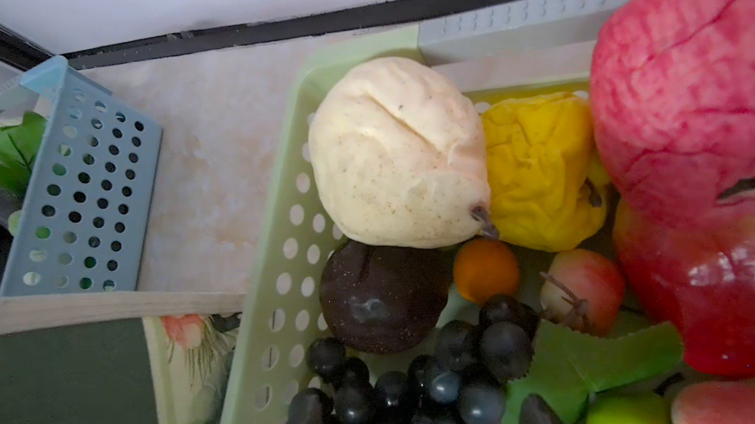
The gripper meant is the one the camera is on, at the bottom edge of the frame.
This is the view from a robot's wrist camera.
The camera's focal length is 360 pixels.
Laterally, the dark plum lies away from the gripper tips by 1.7 cm to the left.
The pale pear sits 7.4 cm from the gripper's fingertips.
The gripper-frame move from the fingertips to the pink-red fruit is 7.6 cm to the right, 7.7 cm up and 2.5 cm forward.
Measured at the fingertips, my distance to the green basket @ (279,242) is 10.0 cm.
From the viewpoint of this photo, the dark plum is 15.0 cm away.
